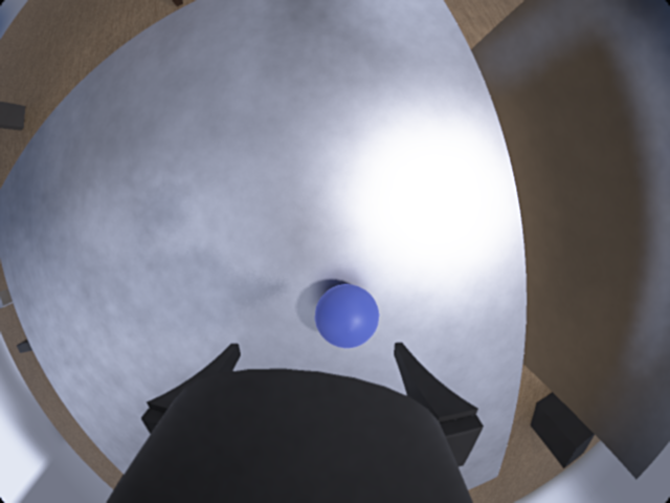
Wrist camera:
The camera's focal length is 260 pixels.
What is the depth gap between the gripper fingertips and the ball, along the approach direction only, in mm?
78
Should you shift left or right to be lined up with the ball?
right
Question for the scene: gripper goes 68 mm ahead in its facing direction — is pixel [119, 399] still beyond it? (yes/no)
Yes.
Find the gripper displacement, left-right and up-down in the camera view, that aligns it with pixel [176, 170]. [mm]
left 150, then up 106
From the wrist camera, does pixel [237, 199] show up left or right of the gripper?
left
